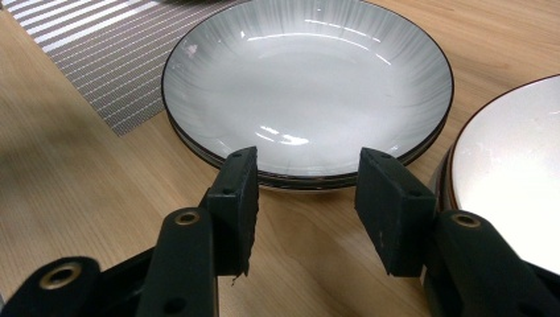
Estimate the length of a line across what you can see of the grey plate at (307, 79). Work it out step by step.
Physical span ≈ 16.5 cm
Edges: (163, 95), (452, 95)
Apparent span = 452 - 163 = 289 px
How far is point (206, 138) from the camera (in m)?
0.167
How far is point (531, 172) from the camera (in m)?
0.097
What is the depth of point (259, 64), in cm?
22.5
